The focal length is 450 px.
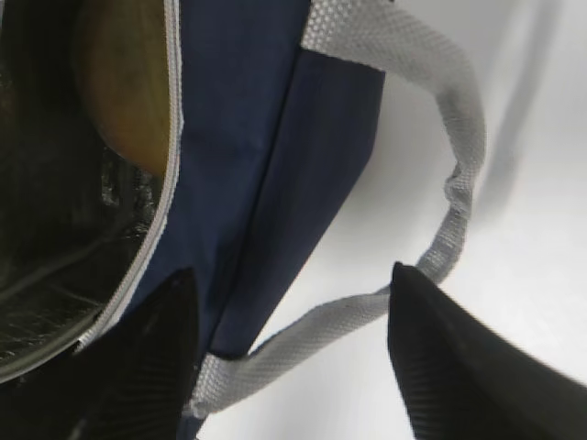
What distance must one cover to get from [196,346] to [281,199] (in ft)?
0.15

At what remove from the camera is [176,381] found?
100mm

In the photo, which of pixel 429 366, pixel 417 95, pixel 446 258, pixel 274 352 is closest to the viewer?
pixel 429 366

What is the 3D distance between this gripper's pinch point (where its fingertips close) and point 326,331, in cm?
6.3

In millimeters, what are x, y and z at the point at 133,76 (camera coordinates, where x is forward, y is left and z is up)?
(217, 78, 61)

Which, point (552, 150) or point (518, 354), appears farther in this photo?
point (552, 150)

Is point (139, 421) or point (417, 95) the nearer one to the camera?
point (139, 421)

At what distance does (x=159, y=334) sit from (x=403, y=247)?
0.21 m

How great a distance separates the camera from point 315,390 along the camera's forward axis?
0.32m

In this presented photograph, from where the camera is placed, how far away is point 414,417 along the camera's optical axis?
10.0cm

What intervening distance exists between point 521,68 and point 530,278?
0.11 metres

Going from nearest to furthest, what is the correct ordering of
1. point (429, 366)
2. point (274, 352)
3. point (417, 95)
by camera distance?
point (429, 366) < point (274, 352) < point (417, 95)

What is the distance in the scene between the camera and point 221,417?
38.9cm

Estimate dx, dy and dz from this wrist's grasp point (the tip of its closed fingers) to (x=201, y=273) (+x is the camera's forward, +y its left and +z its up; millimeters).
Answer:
(14, 27, 4)

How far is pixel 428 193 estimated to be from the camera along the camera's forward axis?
0.26 meters

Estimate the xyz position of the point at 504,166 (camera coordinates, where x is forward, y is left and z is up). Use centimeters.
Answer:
(23.5, -10.8, 1.9)

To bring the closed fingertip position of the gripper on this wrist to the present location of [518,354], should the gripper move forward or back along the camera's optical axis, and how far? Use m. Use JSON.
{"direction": "back", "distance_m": 0.042}

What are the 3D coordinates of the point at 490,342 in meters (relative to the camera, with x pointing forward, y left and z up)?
(0.082, -0.035, -0.025)

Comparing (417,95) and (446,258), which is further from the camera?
(417,95)

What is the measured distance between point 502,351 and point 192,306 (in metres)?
0.07

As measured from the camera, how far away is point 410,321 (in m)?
0.10

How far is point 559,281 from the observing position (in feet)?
0.73

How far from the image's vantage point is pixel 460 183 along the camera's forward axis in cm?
21.0

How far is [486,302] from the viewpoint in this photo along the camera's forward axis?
0.803 feet

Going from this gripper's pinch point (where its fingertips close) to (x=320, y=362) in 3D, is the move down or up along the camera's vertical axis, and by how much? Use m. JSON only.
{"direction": "down", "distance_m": 0.087}

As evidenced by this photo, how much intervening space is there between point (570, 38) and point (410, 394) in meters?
0.19

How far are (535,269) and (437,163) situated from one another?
0.07 metres
